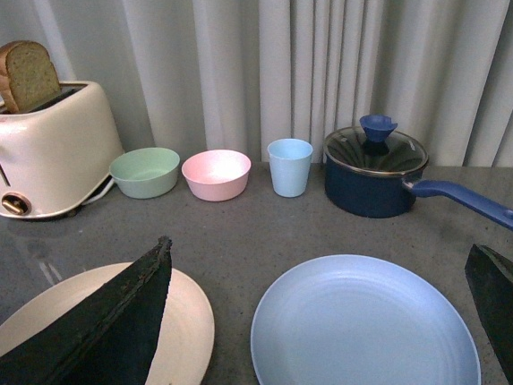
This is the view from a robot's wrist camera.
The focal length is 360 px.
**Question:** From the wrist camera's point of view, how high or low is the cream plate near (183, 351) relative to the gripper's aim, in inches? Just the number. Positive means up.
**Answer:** -10.3

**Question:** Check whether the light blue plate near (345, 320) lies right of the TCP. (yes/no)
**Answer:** yes

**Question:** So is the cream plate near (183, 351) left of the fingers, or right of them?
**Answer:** left

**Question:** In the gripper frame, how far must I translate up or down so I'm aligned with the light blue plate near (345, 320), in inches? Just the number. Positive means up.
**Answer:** -10.7

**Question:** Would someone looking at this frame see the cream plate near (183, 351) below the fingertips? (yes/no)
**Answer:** yes

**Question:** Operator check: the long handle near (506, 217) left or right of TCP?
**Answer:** right

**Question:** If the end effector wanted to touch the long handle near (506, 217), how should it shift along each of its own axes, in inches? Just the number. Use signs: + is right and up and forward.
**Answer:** (10.1, -7.4, 10.6)

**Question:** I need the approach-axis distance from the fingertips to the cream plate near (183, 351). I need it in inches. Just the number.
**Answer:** 5.6

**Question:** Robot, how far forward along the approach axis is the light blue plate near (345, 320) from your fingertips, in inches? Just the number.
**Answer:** 7.4

